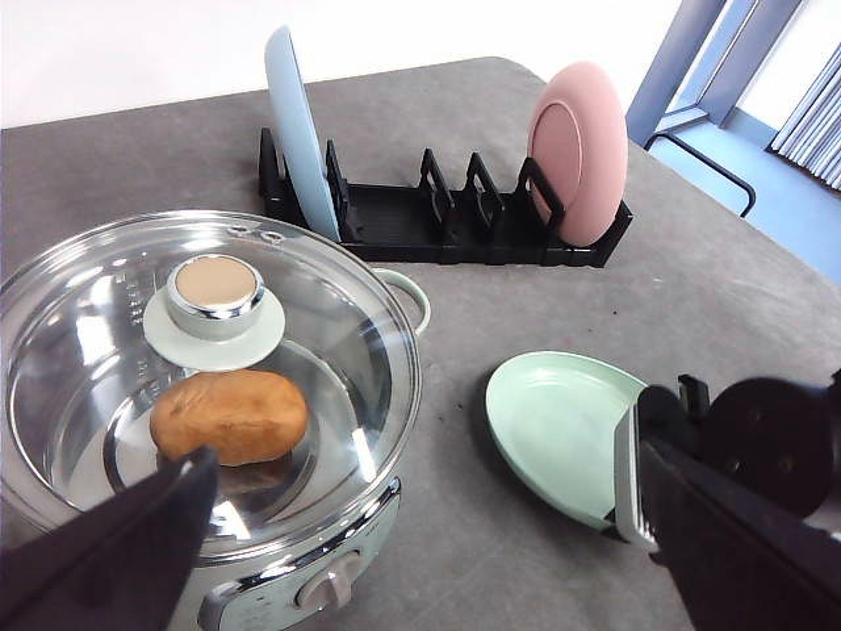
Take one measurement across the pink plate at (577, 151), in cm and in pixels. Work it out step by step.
True span ≈ 19.6 cm
Edges: (577, 62), (577, 246)
Apparent span = 246 − 62 = 184 px
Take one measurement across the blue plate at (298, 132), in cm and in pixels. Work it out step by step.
True span ≈ 3.5 cm
Edges: (276, 143), (316, 132)
Apparent span = √((316 − 276)² + (143 − 132)²) = 41 px
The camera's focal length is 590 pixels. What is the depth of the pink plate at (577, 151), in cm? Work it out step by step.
Distance from the camera = focal length × true span ÷ apparent span = 590 × 19.6 ÷ 184 = 62.8 cm
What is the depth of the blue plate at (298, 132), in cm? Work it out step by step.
Distance from the camera = focal length × true span ÷ apparent span = 590 × 3.5 ÷ 41 = 50.4 cm
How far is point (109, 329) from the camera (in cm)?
39.2
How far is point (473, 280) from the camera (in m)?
0.664
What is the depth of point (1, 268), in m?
0.519
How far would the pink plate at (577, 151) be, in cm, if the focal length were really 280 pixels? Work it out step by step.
Distance from the camera = focal length × true span ÷ apparent span = 280 × 19.6 ÷ 184 = 29.8 cm
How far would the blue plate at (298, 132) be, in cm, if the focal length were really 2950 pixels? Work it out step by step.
Distance from the camera = focal length × true span ÷ apparent span = 2950 × 3.5 ÷ 41 = 251.8 cm
